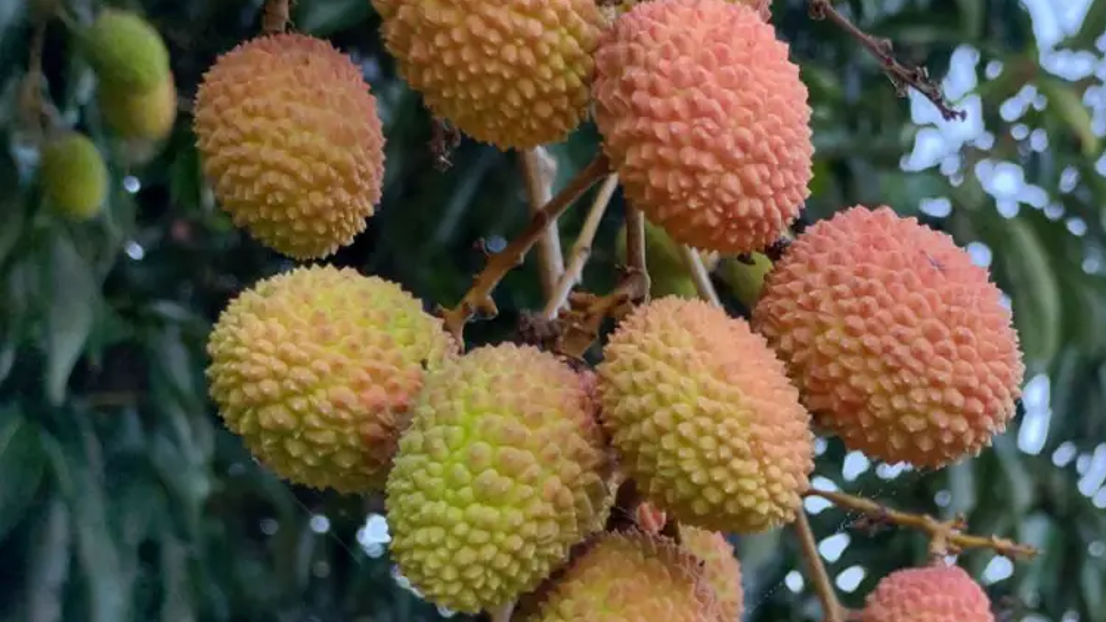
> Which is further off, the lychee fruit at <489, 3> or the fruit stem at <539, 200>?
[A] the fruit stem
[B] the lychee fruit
A
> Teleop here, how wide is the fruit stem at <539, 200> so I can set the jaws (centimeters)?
0.3 centimetres.
